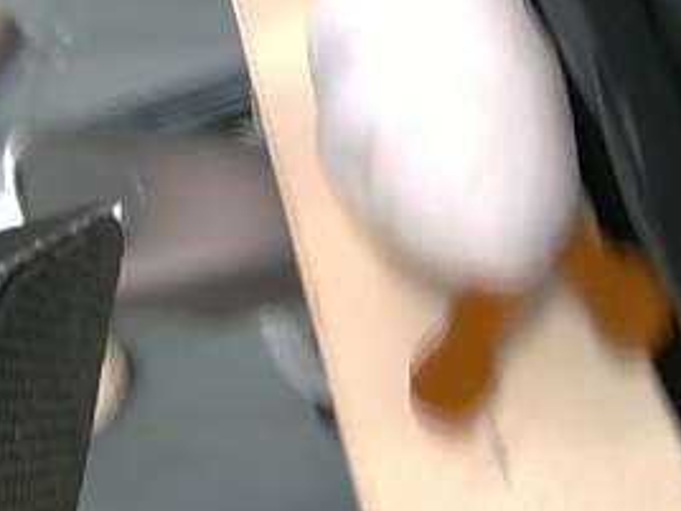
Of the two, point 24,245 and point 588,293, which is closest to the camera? point 24,245
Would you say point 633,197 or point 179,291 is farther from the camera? point 179,291
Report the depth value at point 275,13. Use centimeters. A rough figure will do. 27 centimetres
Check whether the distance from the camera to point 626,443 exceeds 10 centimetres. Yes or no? yes
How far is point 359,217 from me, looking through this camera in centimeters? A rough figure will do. 24 centimetres
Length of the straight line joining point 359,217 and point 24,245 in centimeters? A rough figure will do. 16 centimetres
